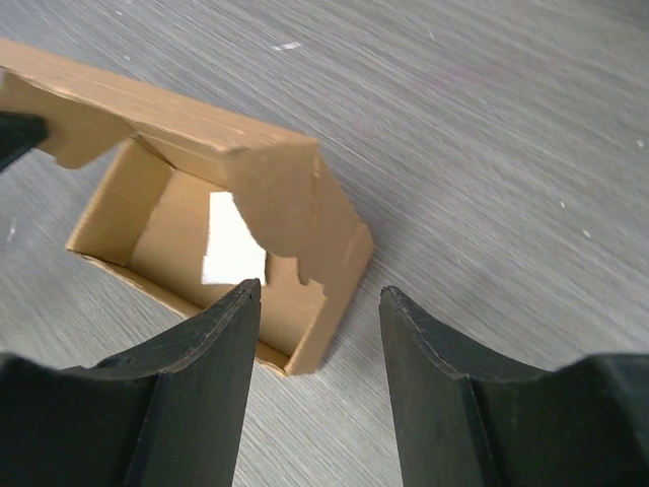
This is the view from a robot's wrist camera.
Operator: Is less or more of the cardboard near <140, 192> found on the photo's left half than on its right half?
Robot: more
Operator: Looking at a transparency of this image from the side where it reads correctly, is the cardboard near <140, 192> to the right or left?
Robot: left
